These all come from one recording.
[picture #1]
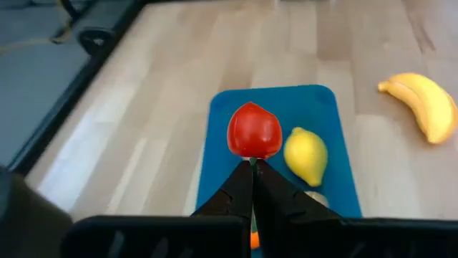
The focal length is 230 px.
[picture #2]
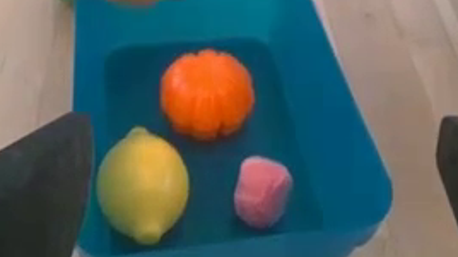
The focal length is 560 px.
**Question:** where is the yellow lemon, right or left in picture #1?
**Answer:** Right.

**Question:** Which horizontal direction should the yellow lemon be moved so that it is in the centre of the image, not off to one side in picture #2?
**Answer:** Right.

